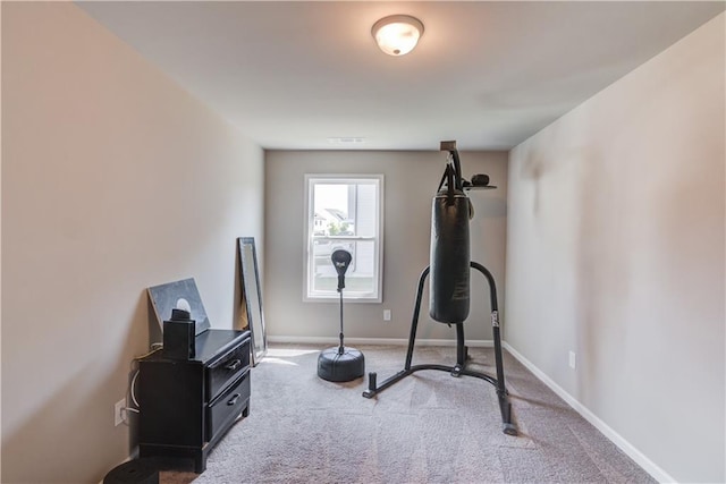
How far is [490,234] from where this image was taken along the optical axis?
426cm

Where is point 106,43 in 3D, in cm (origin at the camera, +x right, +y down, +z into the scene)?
(-132, -102, 181)

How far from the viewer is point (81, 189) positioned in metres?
1.67

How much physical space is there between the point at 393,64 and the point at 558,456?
8.47ft

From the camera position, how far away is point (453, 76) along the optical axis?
90.0 inches

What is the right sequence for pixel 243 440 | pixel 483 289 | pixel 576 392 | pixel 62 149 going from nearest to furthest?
pixel 62 149
pixel 243 440
pixel 576 392
pixel 483 289

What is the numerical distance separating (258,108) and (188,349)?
1942 millimetres

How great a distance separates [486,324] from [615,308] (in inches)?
81.0

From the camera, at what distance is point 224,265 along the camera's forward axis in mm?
3275

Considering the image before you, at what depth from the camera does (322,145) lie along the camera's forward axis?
13.5ft

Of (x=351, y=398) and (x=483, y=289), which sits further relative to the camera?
(x=483, y=289)

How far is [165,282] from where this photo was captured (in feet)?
7.68

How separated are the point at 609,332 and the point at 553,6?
6.57ft

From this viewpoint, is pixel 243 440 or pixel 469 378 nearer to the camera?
pixel 243 440

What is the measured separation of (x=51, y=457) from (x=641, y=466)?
3.05 meters

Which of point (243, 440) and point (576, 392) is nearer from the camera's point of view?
point (243, 440)

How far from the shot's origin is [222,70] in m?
2.24

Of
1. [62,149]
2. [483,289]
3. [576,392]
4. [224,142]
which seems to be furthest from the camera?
[483,289]

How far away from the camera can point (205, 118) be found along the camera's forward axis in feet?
9.39

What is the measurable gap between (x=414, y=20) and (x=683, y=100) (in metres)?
1.45

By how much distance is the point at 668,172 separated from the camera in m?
1.91

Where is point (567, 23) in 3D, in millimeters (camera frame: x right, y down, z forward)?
(987, -1055, 1698)

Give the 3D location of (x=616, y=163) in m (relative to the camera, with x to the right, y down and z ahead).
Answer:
(1.67, -0.51, 2.32)
